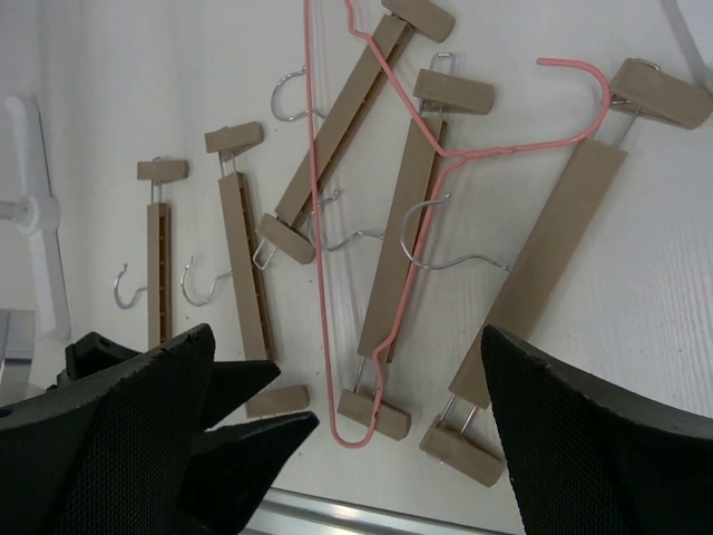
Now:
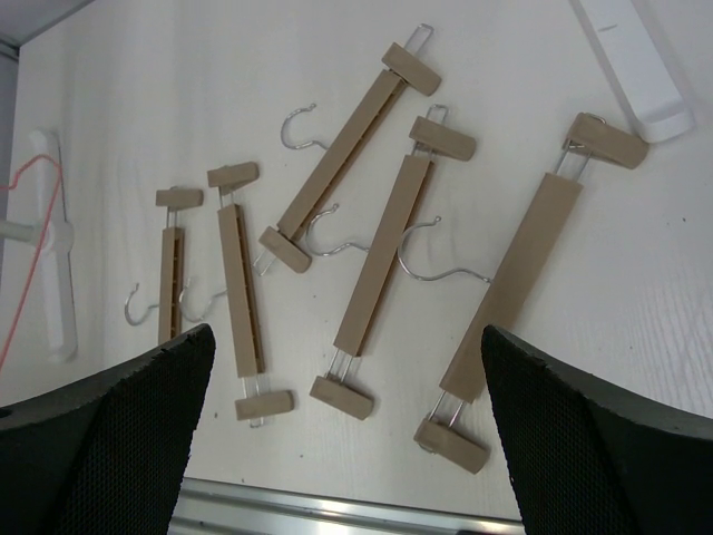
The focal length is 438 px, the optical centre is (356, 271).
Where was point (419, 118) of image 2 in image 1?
[423, 71]
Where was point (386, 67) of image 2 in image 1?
[387, 11]
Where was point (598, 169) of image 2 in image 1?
[648, 131]
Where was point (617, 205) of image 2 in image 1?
[670, 176]
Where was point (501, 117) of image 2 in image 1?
[527, 68]
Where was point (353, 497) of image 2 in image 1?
[355, 502]
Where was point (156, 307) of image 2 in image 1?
[145, 290]
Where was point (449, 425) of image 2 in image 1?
[461, 431]
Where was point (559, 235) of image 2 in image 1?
[595, 214]
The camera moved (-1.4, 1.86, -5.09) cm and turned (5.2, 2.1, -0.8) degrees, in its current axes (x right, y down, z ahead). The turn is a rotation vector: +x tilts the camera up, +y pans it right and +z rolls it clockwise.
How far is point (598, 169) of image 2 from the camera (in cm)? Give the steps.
Match in image 1: (648, 131)
Lens distortion: small
Without the rotation = (648, 131) rotated by (-5.2, -2.1, 0.8) degrees = (620, 180)
Shift in x = 620 - 598 = 22 px
Pixels from centre = 620 - 356 = 264 px
Depth = (focal length * move right - pixels from centre * move ahead) / shift = (438 * (-1.4) - 264 * (-5.09)) / 22 = (-613.2 - (-1343.76)) / 22 = 730.56 / 22 = 33.2 cm
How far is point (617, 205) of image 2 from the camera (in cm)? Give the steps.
Match in image 1: (670, 176)
Lens distortion: small
Without the rotation = (670, 176) rotated by (-5.2, -2.1, 0.8) degrees = (643, 223)
Shift in x = 643 - 617 = 26 px
Pixels from centre = 643 - 356 = 287 px
Depth = (focal length * move right - pixels from centre * move ahead) / shift = (438 * (-1.4) - 287 * (-5.09)) / 26 = (-613.2 - (-1460.83)) / 26 = 847.63 / 26 = 32.6 cm
